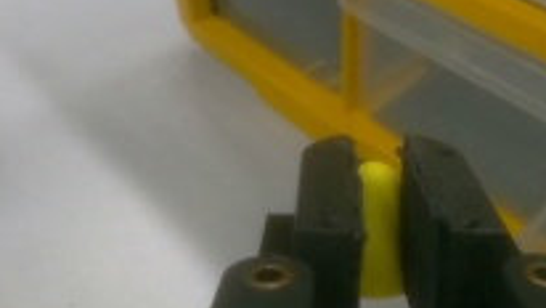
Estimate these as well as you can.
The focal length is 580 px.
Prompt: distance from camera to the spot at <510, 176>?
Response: 9.0 inches

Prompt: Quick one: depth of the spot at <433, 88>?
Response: 9.5 inches

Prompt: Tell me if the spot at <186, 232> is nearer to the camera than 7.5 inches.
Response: Nope

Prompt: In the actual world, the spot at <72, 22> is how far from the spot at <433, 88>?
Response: 10.4 inches

